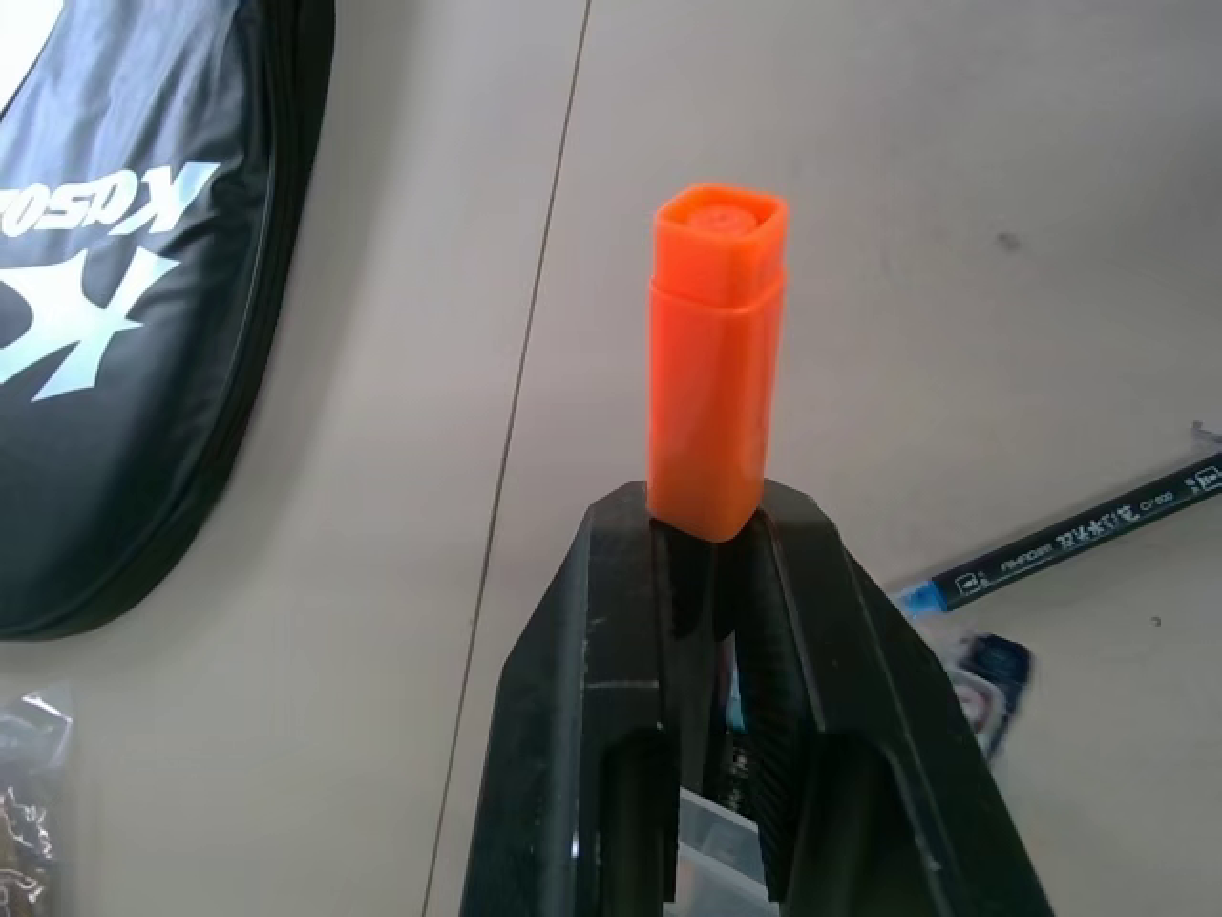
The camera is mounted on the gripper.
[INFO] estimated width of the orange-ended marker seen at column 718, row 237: 1.1 cm
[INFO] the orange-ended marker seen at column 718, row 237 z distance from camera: 6.4 cm
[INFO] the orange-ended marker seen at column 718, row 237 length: 3.5 cm
